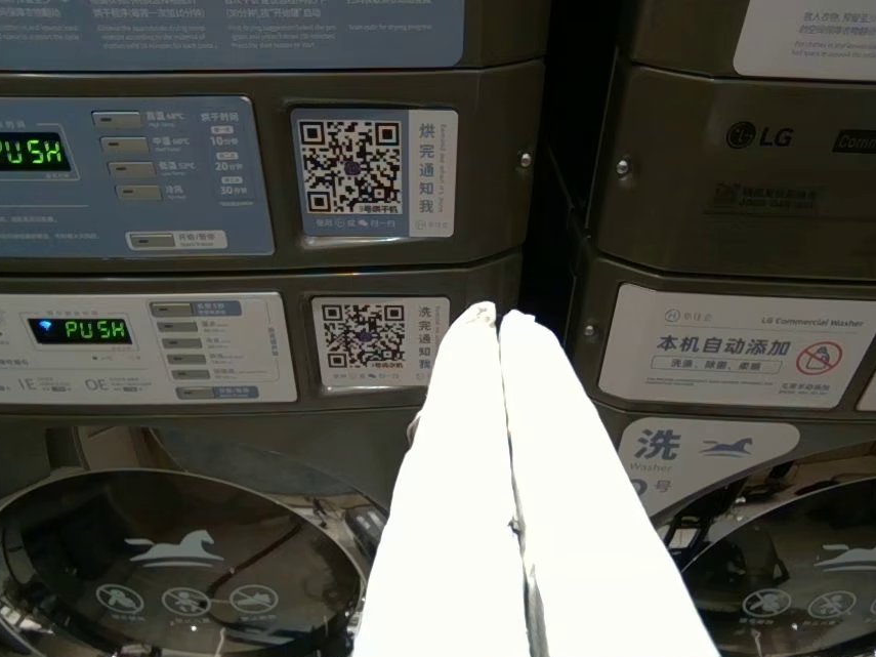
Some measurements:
For the QR sticker at x=350, y=150, the width is 6.2 cm.
